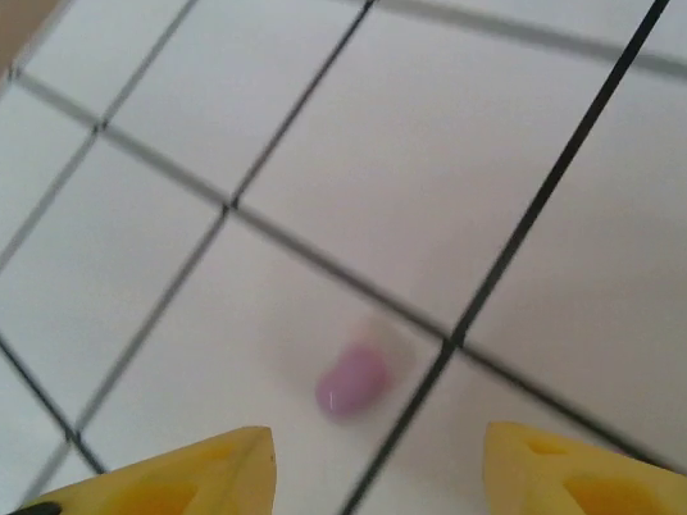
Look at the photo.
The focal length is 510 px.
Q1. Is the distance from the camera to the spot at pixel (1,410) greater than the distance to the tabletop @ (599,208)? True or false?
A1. true

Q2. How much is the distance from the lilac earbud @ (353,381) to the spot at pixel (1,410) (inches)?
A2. 6.0 in

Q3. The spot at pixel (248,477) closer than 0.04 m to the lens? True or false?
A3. false

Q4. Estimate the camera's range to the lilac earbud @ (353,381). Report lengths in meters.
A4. 0.145 m

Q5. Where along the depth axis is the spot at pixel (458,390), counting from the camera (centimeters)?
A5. 13.4 cm

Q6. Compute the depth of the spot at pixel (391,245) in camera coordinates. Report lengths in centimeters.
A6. 15.8 cm

